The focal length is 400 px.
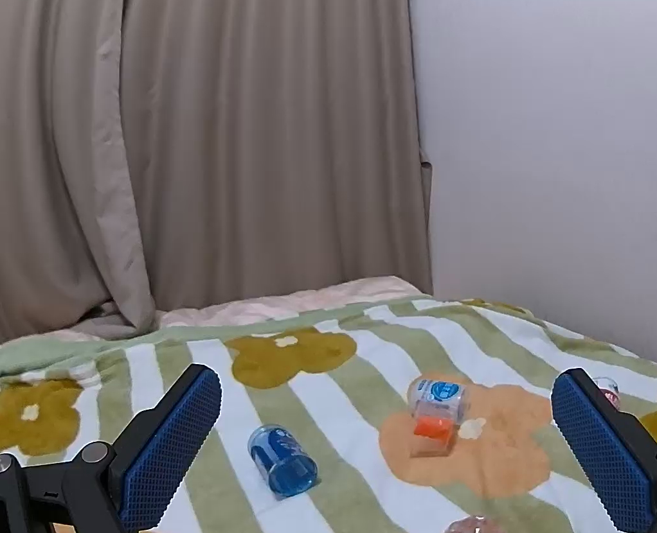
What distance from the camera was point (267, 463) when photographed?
41.6 cm

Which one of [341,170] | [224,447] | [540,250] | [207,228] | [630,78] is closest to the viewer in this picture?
[224,447]

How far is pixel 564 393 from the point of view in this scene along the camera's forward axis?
0.09 meters

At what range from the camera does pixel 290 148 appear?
1165 millimetres

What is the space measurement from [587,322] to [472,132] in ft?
2.05

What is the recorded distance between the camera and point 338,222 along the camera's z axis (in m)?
1.30

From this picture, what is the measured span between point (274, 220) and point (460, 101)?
668 millimetres

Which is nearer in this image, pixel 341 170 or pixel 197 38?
pixel 197 38

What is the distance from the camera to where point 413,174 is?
1.27 metres

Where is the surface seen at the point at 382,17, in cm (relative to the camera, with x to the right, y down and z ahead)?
(15.9, -86.6, 117.2)

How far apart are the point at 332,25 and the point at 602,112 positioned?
0.87 metres

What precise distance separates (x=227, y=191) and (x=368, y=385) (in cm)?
76.0

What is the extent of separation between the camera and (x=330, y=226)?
1.27m

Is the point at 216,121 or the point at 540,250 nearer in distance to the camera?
the point at 540,250

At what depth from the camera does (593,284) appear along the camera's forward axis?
0.77 metres

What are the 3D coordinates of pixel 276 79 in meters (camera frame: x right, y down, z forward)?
(-0.172, -0.563, 1.104)

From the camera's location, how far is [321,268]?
4.204ft

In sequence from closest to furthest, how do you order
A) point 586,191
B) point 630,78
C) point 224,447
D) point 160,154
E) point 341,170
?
1. point 224,447
2. point 630,78
3. point 586,191
4. point 160,154
5. point 341,170

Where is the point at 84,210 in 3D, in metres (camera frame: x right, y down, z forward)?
(-0.594, -0.129, 0.818)

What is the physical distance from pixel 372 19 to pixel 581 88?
76.9 cm

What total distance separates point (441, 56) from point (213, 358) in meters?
1.08

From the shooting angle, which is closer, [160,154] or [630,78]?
[630,78]

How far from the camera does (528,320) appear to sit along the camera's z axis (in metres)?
0.73
